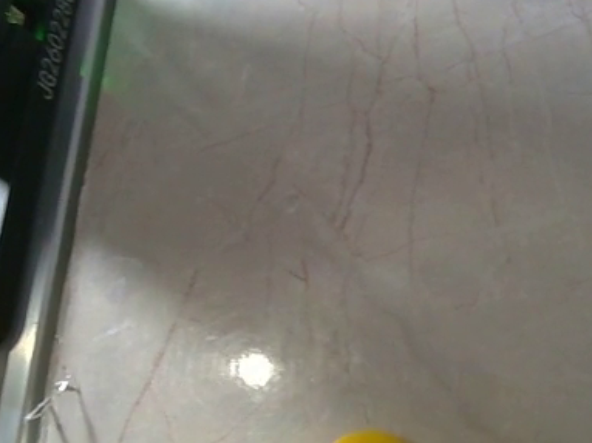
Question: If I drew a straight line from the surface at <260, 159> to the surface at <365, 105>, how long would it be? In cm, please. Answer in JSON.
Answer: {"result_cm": 2.8}

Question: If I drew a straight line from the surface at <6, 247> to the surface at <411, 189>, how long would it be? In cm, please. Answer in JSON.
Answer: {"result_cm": 11.2}

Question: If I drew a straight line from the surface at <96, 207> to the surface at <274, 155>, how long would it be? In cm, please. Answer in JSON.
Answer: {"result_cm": 5.5}

